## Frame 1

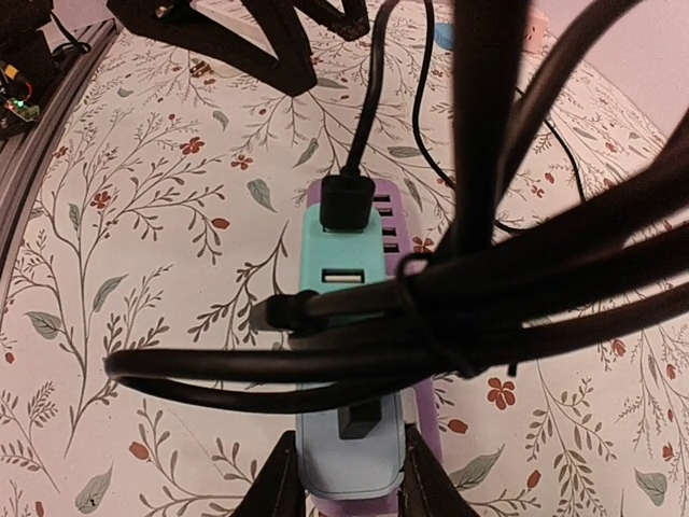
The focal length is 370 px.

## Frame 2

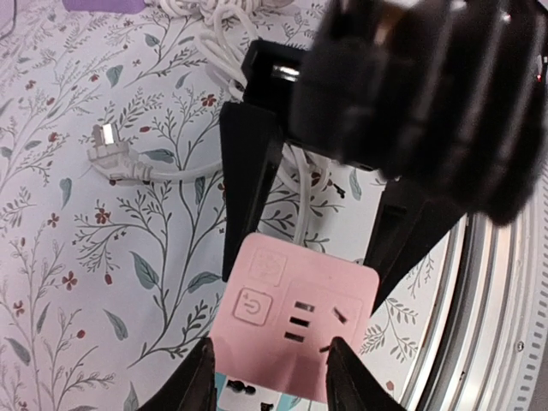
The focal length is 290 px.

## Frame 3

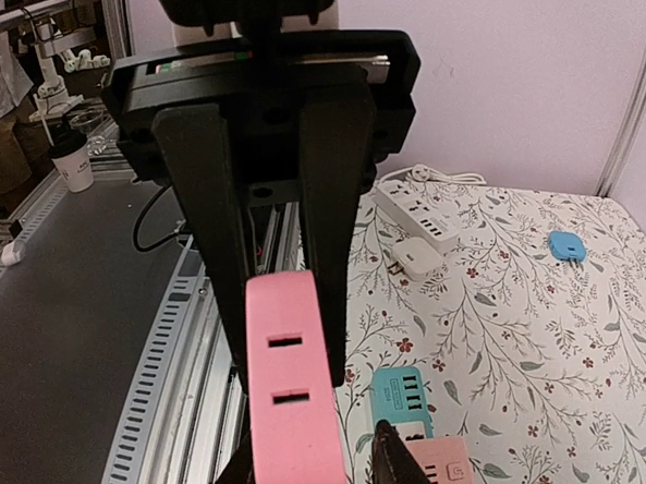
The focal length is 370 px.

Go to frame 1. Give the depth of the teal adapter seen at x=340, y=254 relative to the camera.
4.2 in

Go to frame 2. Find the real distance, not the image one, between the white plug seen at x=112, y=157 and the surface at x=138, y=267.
3.3 in

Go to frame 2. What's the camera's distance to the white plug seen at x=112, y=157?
7.7 in

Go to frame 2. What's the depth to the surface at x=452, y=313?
8.1 in

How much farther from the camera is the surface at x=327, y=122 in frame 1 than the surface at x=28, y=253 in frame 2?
3.3 in

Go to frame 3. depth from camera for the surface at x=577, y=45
20.2 in

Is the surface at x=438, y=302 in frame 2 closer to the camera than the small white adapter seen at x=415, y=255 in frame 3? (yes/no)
yes

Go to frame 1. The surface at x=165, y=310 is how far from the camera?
6.8 in

